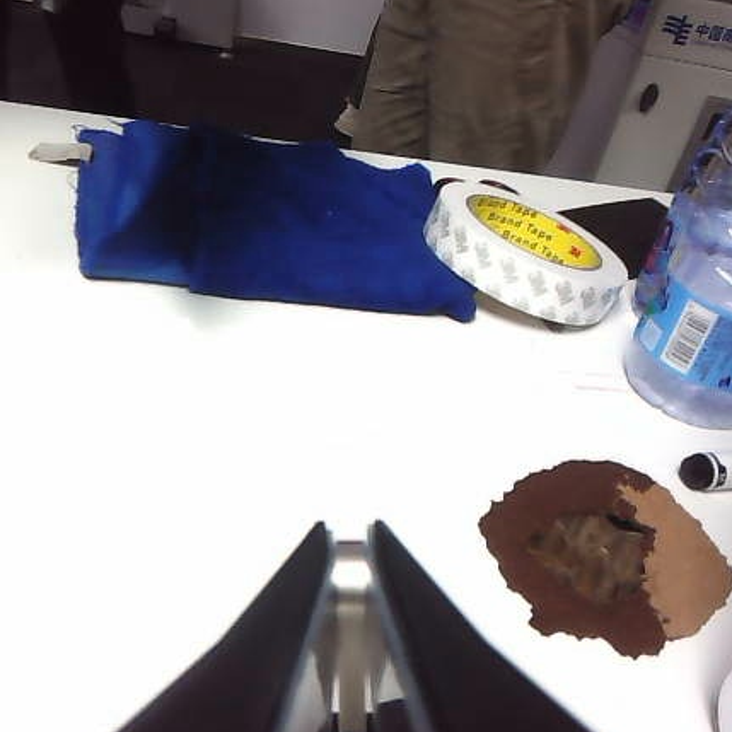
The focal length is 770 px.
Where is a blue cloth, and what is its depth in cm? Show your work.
Location: (214, 212)
Opposite edges: (77, 196), (421, 234)
Apparent size = √((421 − 77)² + (234 − 196)²) = 346 px
Actual size ≈ 21.3 cm
Depth = focal length × actual size / apparent size = 770 × 21.3 / 346 = 47.4 cm
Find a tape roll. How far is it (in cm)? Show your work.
Location: (528, 256)
Opposite edges: (430, 213), (617, 297)
Apparent size = √((617 − 430)² + (297 − 213)²) = 205 px
Actual size ≈ 11.7 cm
Depth = focal length × actual size / apparent size = 770 × 11.7 / 205 = 43.9 cm
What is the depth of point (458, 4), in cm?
107.6
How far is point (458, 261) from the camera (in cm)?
43.6
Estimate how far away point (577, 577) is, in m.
0.291
